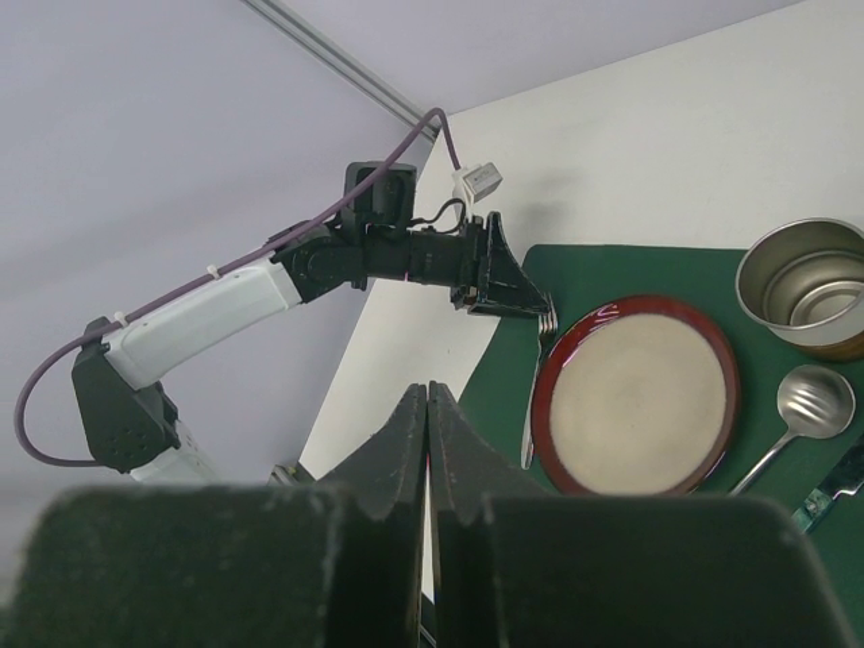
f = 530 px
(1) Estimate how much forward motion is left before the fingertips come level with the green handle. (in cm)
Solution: Roughly 4.8 cm
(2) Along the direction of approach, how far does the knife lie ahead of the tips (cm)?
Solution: Roughly 6.0 cm
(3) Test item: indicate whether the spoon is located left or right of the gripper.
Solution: Right
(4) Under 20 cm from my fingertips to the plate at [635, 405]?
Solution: No
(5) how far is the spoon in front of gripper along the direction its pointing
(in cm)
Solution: Roughly 10.7 cm
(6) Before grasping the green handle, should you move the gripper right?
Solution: Yes
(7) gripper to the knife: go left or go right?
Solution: Right
